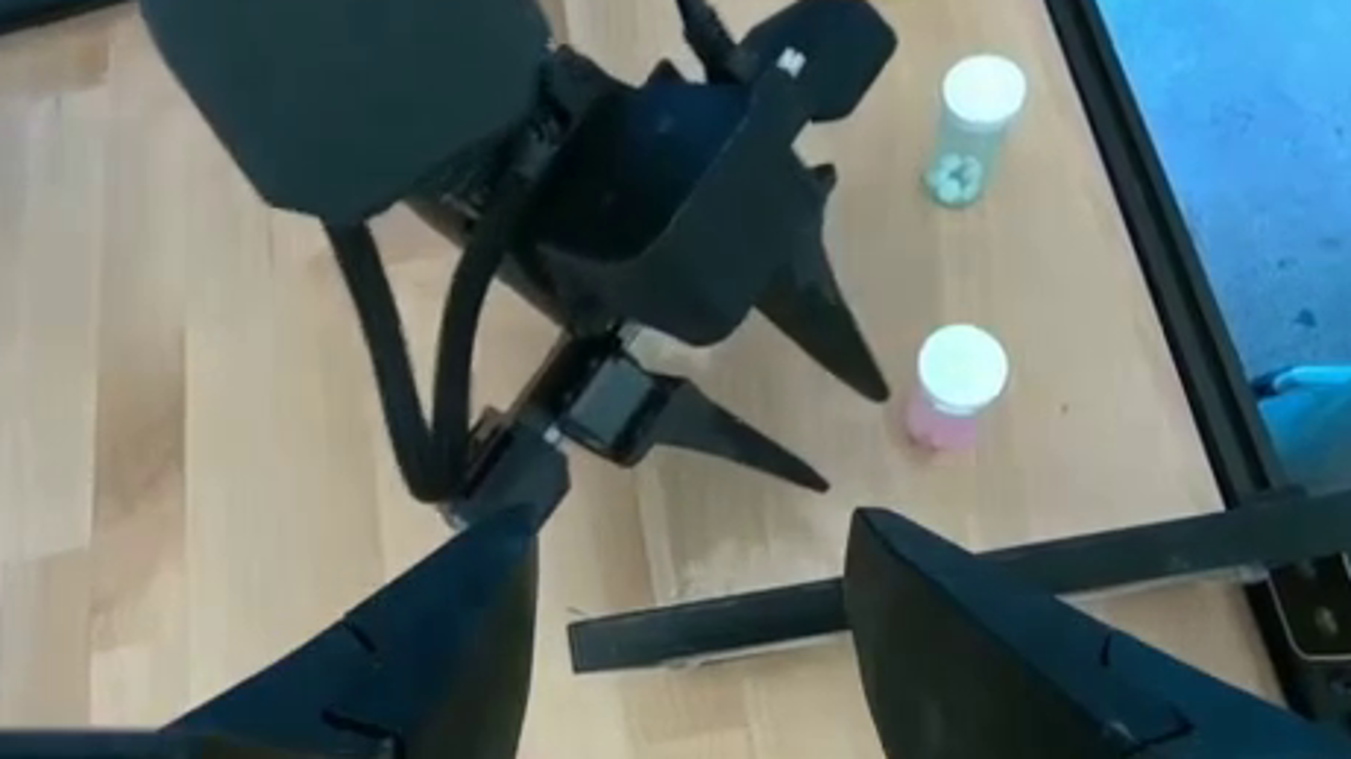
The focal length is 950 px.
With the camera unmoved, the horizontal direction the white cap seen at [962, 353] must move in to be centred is left.
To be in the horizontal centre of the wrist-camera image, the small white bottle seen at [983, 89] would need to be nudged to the left.
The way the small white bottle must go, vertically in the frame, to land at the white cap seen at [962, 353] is down.
